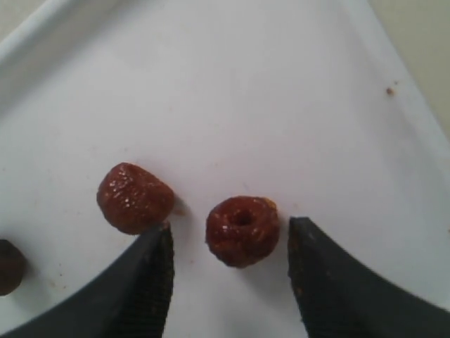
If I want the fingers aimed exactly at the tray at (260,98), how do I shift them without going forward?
Right: 0.5 inches and up: 1.8 inches.
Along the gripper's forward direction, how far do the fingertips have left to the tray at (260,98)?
1.2 inches.
